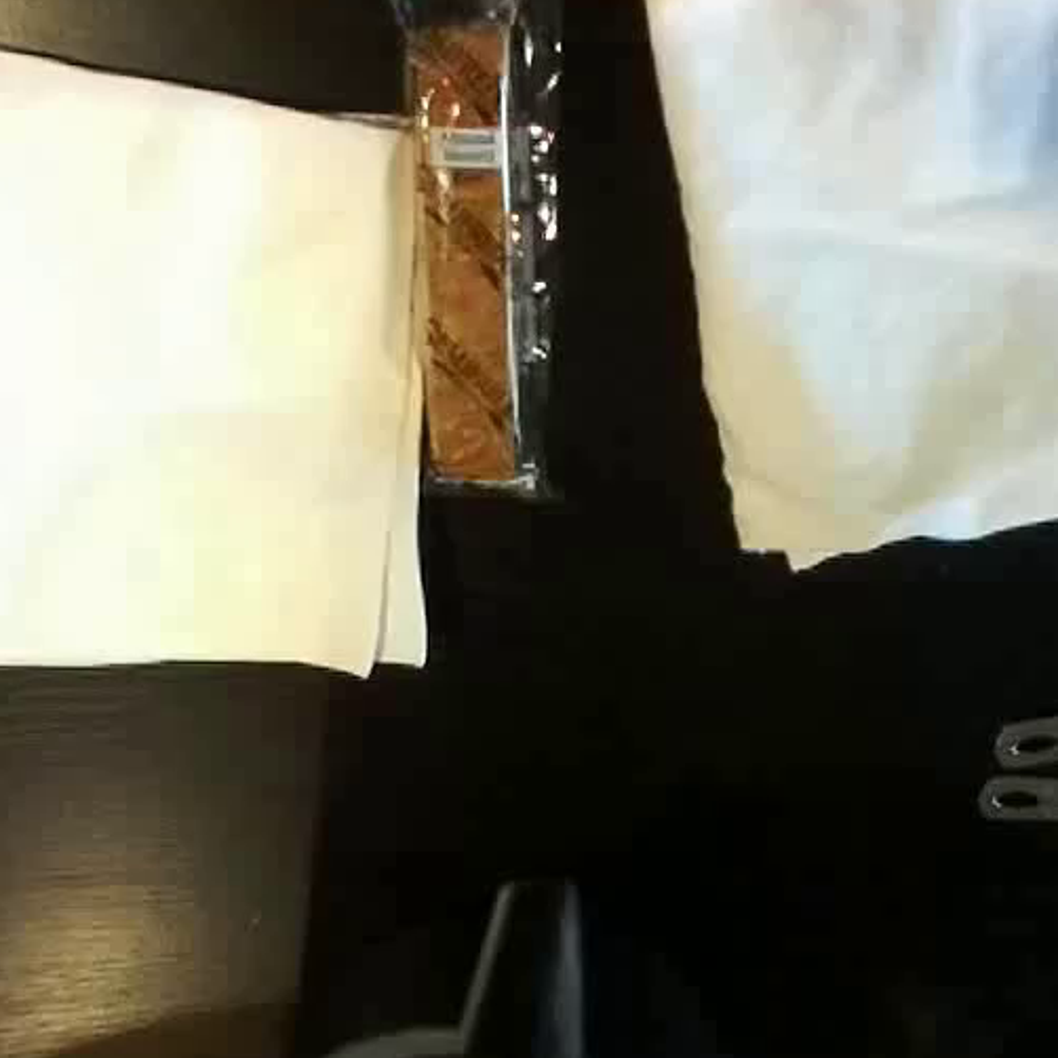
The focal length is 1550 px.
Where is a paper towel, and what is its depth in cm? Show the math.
Location: (108, 353)
Endpoints: (110, 74), (110, 662)
Size in the image = 662 − 74 = 588 px
True size ≈ 17.5 cm
Depth = focal length × true size / size in the image = 1550 × 17.5 / 588 = 46.1 cm
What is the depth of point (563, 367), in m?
0.48
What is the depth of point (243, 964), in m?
0.57
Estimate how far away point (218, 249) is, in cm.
44.6
